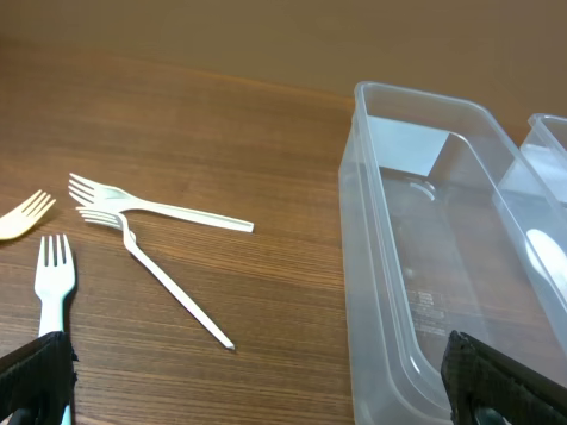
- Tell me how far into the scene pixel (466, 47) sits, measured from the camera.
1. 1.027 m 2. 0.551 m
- 2.
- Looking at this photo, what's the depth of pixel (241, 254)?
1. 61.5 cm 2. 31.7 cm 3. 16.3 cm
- 2.
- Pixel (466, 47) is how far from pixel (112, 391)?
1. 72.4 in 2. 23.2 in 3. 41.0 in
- 2.
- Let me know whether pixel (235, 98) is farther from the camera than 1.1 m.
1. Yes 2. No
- 2.
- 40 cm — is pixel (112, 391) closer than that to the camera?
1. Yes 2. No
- 1.
